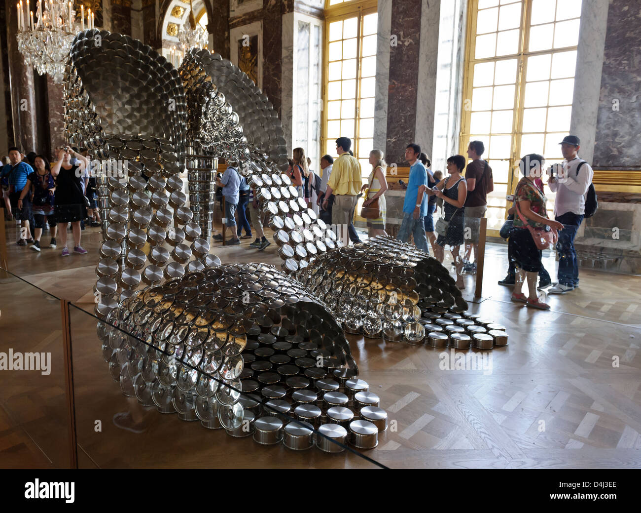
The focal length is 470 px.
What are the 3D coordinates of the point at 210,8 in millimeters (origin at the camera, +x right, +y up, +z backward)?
(-2622, 5900, -11281)

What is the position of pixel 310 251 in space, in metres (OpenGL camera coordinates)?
(-0.08, 0.04, -3.84)

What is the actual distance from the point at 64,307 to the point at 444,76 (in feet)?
25.1

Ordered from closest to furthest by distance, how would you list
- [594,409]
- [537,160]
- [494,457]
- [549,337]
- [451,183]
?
1. [494,457]
2. [594,409]
3. [549,337]
4. [537,160]
5. [451,183]

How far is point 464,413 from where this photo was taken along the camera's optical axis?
7.98 ft

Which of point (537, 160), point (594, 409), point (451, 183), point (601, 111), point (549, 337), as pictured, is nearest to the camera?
point (594, 409)

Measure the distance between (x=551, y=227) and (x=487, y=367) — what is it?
2.08 meters

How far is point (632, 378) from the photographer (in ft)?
9.57

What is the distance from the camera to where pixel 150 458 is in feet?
4.66

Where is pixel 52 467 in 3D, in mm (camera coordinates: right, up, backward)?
(-1095, -861, -1935)

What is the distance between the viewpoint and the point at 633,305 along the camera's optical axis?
4.55m

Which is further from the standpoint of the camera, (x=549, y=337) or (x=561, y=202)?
(x=561, y=202)

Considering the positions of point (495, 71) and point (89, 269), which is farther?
point (495, 71)

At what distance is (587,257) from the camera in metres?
5.26

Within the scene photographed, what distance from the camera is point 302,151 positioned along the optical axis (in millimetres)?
6914

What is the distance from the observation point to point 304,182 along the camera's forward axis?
7.34 m

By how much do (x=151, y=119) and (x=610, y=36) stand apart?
20.0ft

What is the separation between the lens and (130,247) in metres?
2.97

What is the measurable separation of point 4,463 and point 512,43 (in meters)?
8.71

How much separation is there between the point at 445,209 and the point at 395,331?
2191mm

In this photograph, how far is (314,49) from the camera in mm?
10266

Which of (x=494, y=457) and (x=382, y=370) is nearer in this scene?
(x=494, y=457)

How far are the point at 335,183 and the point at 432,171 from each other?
290cm
